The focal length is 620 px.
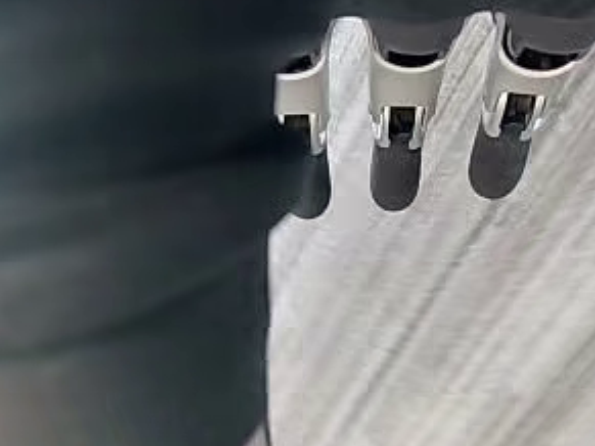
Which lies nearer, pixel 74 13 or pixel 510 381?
pixel 74 13

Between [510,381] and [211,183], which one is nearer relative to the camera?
[211,183]

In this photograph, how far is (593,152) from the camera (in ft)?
1.79

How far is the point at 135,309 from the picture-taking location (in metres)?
0.06

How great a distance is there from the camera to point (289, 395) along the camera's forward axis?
78.9 centimetres

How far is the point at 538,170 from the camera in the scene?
0.58 m

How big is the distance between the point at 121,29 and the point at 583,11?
8.0 cm

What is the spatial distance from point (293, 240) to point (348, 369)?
173 mm

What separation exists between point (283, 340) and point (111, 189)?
2.470ft

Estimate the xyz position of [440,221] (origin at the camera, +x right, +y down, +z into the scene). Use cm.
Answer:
(15.5, -0.1, 64.5)

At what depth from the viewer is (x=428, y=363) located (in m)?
0.66

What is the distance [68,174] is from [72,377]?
0.02 meters

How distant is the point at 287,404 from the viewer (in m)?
0.79

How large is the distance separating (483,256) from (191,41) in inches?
23.73

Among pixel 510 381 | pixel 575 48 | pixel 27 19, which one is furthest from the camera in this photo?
pixel 510 381

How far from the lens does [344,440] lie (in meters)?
0.74

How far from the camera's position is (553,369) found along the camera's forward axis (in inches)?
22.77

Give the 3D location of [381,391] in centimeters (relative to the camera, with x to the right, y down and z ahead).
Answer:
(9.9, 19.8, 70.3)

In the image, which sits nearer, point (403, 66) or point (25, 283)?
point (25, 283)

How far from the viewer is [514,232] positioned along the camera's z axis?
0.60m

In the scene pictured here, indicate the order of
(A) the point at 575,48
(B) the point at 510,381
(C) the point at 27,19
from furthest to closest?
(B) the point at 510,381 > (A) the point at 575,48 > (C) the point at 27,19

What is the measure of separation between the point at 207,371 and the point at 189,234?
0.047ft

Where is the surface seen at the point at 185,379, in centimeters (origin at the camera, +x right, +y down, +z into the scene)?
(-1.1, 1.5, 5.9)
